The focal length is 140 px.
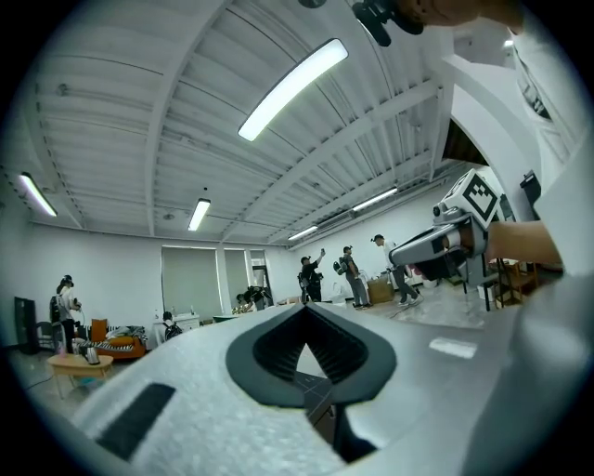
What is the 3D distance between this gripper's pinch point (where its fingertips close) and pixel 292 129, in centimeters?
202.0

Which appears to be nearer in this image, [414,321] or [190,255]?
[414,321]

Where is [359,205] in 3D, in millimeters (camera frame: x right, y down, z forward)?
(1512, -757, 3423)

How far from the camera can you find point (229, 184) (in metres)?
2.20

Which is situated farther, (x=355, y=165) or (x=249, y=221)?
(x=249, y=221)

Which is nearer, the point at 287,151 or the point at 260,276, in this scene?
the point at 287,151

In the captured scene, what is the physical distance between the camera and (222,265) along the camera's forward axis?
3966mm

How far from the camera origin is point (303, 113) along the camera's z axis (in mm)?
1368

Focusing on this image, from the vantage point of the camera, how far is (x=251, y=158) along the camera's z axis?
1.84 meters

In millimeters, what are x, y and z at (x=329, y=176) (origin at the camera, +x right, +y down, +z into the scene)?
(580, -1182, 2654)

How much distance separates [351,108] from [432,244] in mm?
2071

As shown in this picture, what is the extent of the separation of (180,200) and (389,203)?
17.062 ft

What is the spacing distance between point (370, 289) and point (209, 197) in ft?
14.69

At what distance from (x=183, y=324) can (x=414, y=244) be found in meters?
3.85

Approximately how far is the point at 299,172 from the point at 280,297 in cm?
419.0

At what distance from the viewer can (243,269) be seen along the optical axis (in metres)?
4.54

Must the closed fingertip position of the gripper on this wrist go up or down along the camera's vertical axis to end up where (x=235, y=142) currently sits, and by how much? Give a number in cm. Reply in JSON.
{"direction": "up", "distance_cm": 124.1}

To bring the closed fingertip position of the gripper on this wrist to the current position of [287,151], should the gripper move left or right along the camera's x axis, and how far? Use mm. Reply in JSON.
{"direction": "left", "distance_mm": 209}

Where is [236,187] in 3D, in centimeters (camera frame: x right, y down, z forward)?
(-115.9, -86.0, 231.3)

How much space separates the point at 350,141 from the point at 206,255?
451.8 cm

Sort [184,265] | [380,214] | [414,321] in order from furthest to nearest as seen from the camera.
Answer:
[380,214]
[184,265]
[414,321]

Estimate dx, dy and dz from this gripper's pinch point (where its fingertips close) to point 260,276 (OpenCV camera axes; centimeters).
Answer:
(-141.7, 138.4, 455.8)

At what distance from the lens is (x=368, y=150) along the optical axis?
6.967 feet

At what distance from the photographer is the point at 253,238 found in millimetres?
4784

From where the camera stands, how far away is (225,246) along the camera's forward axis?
4.26 metres

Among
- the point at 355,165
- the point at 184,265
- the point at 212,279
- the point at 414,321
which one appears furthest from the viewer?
the point at 212,279

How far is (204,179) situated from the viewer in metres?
1.91
